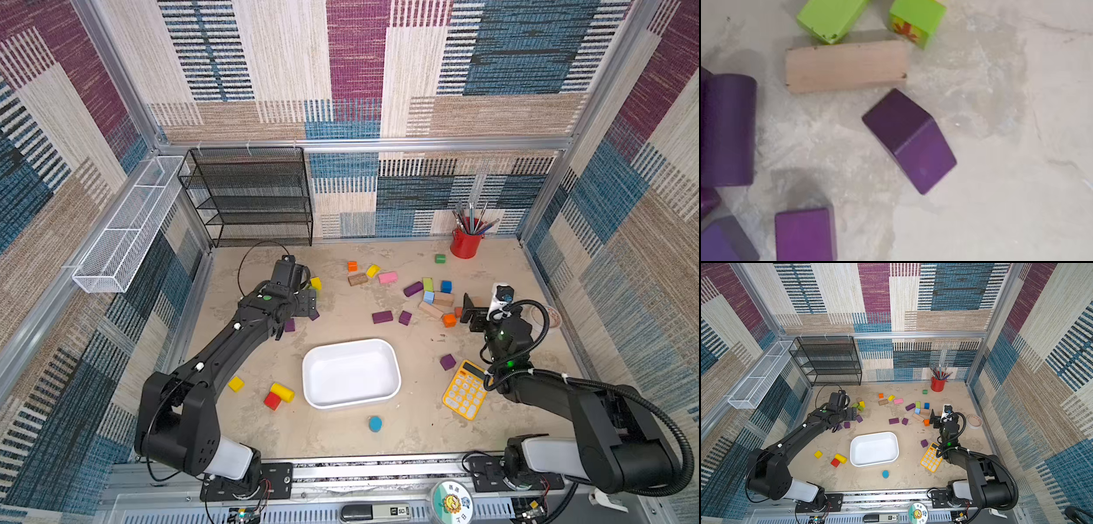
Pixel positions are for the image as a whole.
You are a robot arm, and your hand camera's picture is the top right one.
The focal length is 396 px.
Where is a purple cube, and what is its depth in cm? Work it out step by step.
Position in the image: (803, 242)
Edges: (776, 243), (835, 239)
Size in pixels = √((835 - 776)² + (243 - 239)²) = 59 px
True size ≈ 3.1 cm
Depth = focal length × true size / size in pixels = 396 × 3.1 / 59 = 20.8 cm
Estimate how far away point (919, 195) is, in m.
0.235
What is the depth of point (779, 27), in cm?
26.6
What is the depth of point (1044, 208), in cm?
22.9
